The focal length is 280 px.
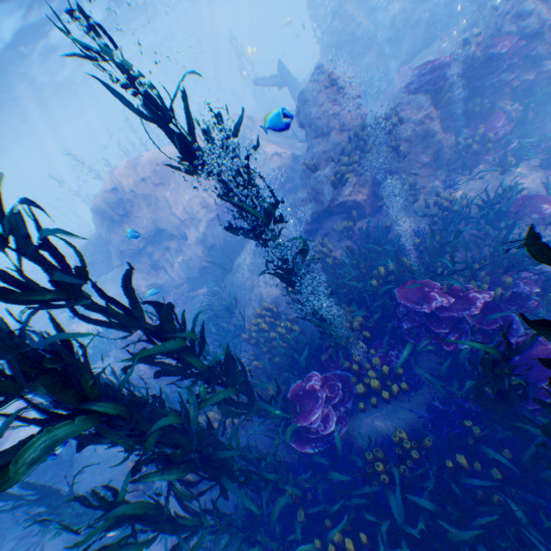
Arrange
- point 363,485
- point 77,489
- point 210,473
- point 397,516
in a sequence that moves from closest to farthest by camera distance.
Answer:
point 210,473 < point 397,516 < point 363,485 < point 77,489

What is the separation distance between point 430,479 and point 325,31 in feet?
81.3

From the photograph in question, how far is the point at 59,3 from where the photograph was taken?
14.9 metres

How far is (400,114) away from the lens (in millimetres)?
8484

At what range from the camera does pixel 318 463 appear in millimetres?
5723

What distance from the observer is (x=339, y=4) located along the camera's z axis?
17.5 m

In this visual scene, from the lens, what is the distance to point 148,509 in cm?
320

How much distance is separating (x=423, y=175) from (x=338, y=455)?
830 cm

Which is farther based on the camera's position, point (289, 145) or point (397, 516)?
point (289, 145)

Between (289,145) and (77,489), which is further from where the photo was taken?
(289,145)

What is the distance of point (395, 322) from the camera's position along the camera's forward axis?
21.1ft

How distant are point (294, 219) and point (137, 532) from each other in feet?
30.7

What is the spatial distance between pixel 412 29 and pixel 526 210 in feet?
49.8

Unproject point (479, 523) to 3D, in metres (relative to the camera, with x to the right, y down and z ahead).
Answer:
(2.87, 3.49, 3.87)

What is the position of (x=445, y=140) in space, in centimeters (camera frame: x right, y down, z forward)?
(536, -424, 868)

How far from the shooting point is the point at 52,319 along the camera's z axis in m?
2.72

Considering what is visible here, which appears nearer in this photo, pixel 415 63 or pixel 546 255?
pixel 546 255

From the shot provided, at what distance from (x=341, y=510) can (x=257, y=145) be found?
20.3ft

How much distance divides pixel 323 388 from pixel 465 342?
364cm

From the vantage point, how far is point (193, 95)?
4838 cm

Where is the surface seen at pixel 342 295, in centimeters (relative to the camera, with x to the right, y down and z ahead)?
(180, 55, 743)

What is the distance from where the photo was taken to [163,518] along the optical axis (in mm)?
3529

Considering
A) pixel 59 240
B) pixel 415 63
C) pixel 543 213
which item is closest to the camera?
pixel 543 213
